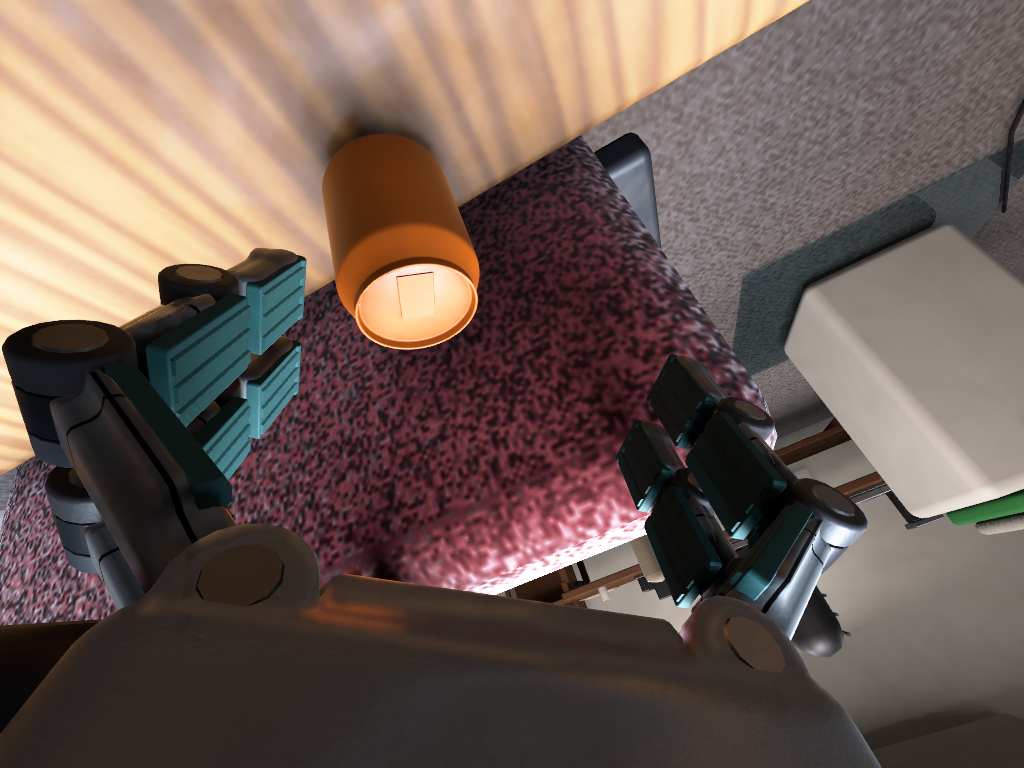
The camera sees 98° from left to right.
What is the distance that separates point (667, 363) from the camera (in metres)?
0.148

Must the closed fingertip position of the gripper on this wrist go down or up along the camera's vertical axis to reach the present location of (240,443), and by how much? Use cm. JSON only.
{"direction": "down", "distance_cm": 1.8}

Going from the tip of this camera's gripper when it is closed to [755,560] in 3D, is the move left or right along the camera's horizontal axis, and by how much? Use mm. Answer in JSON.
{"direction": "right", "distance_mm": 50}

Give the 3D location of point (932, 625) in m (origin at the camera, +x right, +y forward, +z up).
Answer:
(3.535, 3.728, -2.030)

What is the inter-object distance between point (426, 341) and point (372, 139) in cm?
8.9

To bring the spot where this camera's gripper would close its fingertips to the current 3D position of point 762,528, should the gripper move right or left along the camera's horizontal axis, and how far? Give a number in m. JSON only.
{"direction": "right", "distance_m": 0.068}

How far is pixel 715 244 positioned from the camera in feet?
5.241

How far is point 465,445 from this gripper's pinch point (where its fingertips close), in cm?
6.8

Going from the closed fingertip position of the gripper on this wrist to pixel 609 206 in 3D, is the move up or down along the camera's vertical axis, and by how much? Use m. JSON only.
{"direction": "up", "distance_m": 0.092}

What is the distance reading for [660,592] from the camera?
3613 millimetres

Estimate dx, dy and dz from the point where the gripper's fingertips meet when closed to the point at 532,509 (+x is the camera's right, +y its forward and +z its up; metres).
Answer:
(0.018, 0.039, -0.056)

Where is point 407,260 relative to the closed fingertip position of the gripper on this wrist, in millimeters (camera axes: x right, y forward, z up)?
(-28, 12, 42)

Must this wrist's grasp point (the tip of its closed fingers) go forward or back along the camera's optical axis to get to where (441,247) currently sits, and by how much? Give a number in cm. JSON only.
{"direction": "forward", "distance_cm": 1.9}

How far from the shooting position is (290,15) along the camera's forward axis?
16.2 centimetres

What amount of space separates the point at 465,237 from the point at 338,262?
2.00 inches

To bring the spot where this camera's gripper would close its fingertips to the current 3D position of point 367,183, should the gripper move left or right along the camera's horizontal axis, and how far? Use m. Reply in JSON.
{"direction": "left", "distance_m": 0.048}

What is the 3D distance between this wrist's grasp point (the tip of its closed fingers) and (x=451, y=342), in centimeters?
9.1

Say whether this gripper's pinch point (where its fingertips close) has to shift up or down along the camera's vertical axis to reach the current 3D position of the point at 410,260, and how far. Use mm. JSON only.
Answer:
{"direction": "up", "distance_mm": 42}

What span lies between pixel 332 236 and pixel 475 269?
0.196 ft

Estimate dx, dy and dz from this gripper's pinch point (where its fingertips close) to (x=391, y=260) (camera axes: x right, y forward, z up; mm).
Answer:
(-34, 13, 42)
